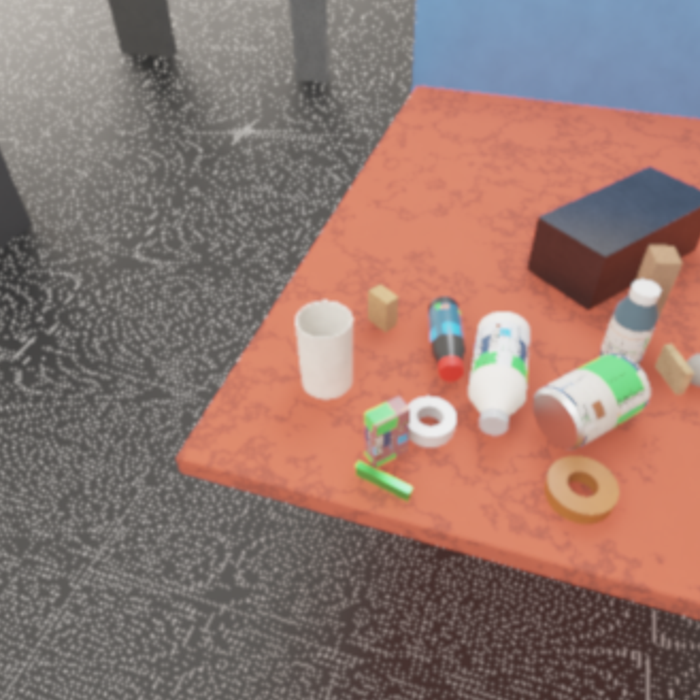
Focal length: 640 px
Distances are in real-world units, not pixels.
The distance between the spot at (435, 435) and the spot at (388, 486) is 3 inches.
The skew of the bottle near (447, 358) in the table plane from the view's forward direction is 2 deg.
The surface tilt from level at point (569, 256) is 90 deg.
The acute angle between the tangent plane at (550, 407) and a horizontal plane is 89 deg.
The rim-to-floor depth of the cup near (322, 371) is 4 inches.
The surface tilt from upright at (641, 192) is 90 deg.
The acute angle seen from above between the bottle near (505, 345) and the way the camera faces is 15 deg.
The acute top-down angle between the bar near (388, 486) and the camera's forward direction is 57 deg.
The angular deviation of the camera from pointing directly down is 46 deg.
